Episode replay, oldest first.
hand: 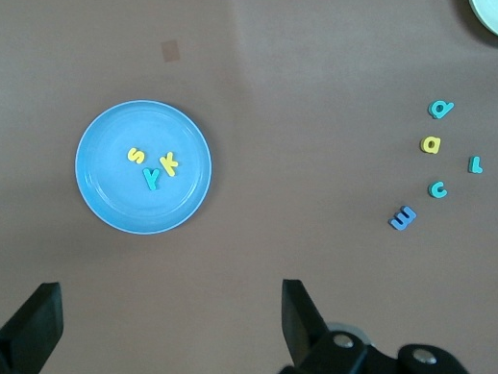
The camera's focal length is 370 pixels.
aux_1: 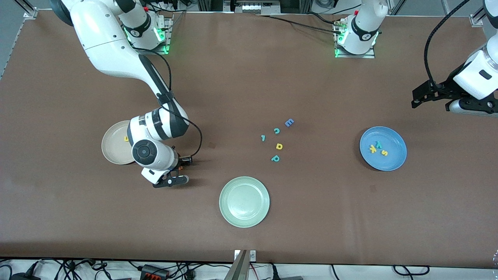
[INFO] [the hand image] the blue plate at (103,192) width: 0.20 metres
